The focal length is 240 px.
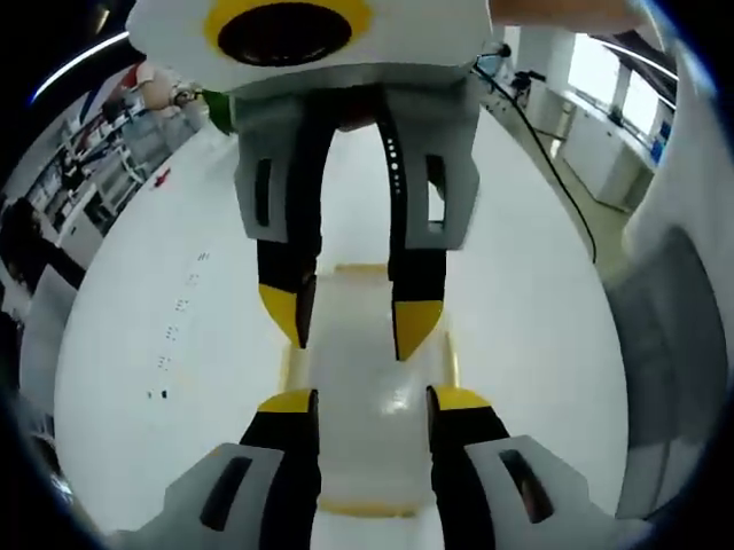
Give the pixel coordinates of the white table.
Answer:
[149,275]

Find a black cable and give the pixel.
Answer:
(548, 160)

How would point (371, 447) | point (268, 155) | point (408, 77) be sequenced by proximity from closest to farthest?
point (408, 77) → point (268, 155) → point (371, 447)

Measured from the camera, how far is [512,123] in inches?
101.73

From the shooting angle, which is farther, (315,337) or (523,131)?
(523,131)

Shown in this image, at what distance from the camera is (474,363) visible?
0.691 feet

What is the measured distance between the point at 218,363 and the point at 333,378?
0.13 meters

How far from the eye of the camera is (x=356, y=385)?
206 millimetres

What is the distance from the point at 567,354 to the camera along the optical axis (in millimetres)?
201

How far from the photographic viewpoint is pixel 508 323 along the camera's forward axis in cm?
23.0

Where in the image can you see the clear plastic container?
(369, 372)

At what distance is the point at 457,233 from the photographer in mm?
84

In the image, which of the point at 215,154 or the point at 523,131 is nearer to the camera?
the point at 215,154

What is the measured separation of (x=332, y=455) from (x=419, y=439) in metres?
0.08

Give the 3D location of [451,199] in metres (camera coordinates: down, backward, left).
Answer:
(-0.026, -0.078, -0.027)

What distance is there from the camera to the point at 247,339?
0.23 meters

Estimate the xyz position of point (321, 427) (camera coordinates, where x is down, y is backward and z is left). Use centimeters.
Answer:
(13.6, -18.4, 4.6)

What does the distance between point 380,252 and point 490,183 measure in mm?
247

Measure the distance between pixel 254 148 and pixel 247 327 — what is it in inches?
8.50

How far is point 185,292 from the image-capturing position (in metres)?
0.27
